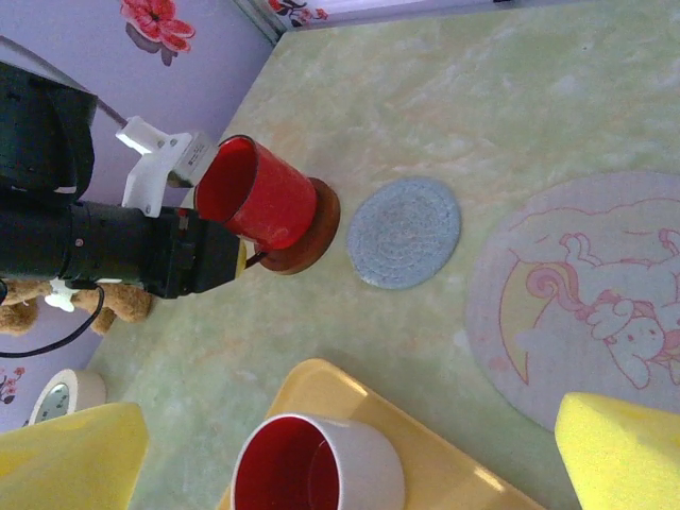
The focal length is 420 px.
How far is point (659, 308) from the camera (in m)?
0.238
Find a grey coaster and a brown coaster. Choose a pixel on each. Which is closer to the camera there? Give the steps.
Grey coaster: at (405, 231), depth ≈ 35.7 cm
Brown coaster: at (289, 260), depth ≈ 41.5 cm
Depths: 35.7 < 41.5
Closer: grey coaster
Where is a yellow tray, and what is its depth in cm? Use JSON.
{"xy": [444, 480], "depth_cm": 26.5}
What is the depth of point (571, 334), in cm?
25.9
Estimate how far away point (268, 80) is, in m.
0.612
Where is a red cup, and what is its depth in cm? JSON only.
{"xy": [266, 186], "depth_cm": 35.4}
